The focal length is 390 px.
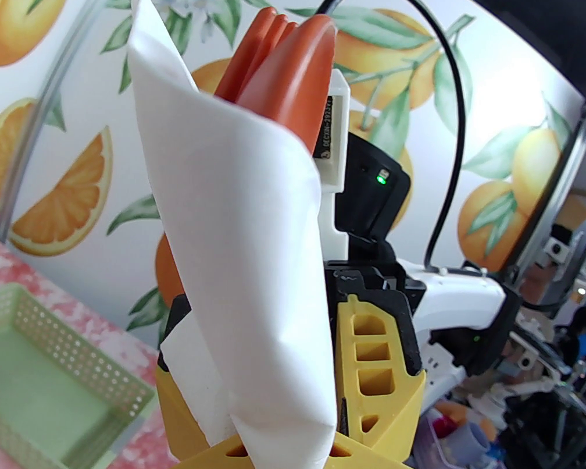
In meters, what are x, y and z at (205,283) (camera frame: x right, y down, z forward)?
(-0.011, 0.006, 0.050)

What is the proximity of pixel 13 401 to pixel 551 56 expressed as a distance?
3938 mm

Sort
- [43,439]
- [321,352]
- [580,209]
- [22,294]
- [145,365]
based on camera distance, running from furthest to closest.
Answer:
[580,209] → [145,365] → [22,294] → [43,439] → [321,352]

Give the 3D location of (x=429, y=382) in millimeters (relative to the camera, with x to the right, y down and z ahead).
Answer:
(165, 175, 427)

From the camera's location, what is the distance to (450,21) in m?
0.634

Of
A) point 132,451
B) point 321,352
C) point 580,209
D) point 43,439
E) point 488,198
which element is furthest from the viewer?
point 580,209

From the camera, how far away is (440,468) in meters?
0.659

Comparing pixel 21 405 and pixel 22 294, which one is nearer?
pixel 21 405

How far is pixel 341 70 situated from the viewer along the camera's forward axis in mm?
661

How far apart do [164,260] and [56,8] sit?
1.820 ft

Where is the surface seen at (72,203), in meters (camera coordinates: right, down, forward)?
(-0.450, -0.067, 0.710)

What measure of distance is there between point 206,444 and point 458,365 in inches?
16.27

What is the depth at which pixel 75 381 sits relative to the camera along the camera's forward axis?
1.603 ft

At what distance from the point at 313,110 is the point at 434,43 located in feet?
2.391

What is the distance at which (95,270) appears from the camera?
2.412 ft

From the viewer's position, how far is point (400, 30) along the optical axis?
64.3 cm

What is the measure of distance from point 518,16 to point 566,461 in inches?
149.96

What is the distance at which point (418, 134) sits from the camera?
2.234ft

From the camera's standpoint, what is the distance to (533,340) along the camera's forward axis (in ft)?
2.142

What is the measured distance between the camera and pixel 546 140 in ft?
2.203

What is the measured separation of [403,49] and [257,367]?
2.403ft

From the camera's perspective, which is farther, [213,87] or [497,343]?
[213,87]
